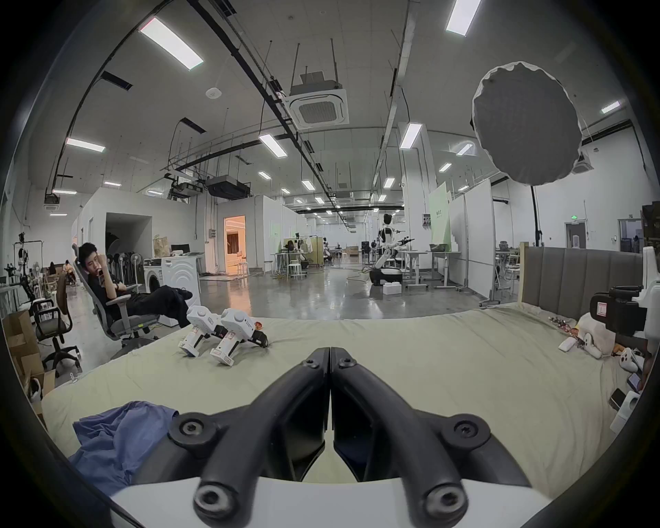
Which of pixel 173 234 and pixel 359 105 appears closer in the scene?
pixel 359 105

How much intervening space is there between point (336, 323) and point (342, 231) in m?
6.61

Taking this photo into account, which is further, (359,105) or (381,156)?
(381,156)

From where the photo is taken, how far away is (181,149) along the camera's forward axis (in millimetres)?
4894

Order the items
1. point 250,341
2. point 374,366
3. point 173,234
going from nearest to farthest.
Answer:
point 374,366 → point 250,341 → point 173,234

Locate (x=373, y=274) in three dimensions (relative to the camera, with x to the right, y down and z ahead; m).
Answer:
(0.907, 0.216, 4.083)

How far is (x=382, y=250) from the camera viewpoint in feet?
15.69

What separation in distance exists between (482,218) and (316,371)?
10.936 ft

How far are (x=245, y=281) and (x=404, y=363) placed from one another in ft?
18.11

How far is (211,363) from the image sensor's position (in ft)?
1.75

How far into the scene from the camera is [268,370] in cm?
54.1

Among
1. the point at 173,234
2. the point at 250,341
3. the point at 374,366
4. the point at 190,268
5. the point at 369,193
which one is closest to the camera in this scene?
the point at 374,366

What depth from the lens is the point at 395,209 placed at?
6.83 meters

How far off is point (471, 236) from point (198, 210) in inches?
328.20

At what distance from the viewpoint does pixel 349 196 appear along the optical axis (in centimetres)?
760.3

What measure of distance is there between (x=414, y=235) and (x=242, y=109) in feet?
19.80

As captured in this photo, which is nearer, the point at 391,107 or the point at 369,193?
the point at 391,107

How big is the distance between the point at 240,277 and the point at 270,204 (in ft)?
9.72

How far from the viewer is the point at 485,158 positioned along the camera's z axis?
16.881 ft

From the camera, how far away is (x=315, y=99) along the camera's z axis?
2.38m

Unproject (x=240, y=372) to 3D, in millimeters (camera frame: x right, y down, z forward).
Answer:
(-284, 342, 516)

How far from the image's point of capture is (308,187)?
7.27 m

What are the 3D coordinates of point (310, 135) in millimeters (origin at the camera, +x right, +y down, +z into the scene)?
(-670, -4410, 5729)
